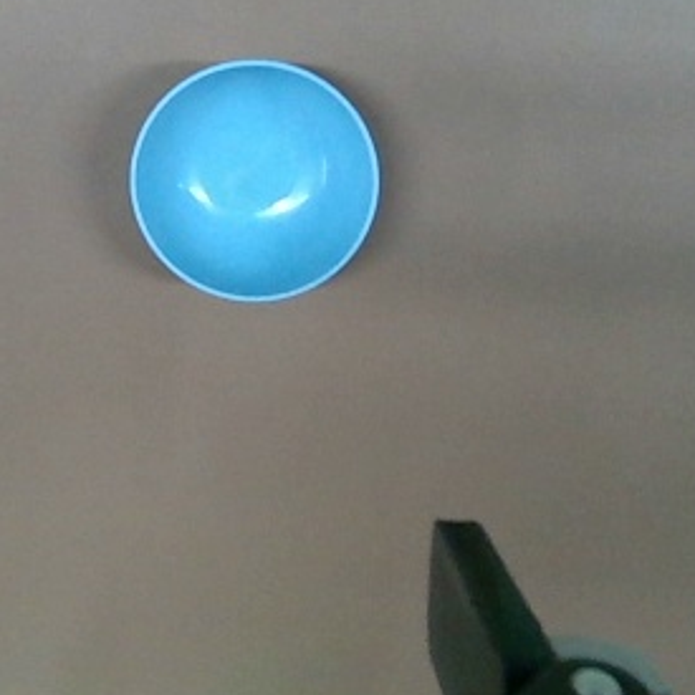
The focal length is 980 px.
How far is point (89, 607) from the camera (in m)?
0.662
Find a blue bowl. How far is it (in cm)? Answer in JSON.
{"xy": [256, 183], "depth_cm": 58.4}
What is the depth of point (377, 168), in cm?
54.1
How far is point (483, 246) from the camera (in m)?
0.595
